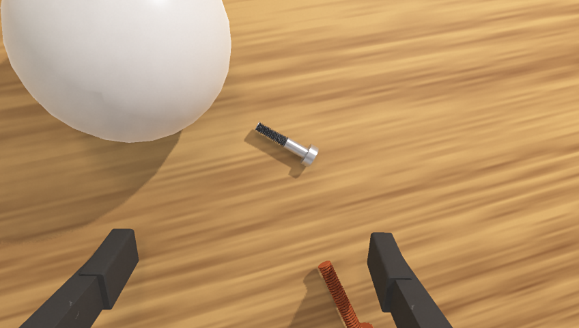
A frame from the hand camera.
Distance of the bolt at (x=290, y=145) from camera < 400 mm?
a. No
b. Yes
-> b. Yes
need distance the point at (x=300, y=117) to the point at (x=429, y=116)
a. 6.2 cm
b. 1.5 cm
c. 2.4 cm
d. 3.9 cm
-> a. 6.2 cm
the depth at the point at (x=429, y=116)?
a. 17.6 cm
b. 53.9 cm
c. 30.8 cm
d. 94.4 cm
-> a. 17.6 cm
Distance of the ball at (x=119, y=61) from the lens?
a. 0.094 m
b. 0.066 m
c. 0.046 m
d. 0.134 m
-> a. 0.094 m
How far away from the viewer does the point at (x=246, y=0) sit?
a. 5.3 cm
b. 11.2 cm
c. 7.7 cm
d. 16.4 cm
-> d. 16.4 cm
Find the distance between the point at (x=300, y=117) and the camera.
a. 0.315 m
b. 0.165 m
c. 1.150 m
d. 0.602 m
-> b. 0.165 m
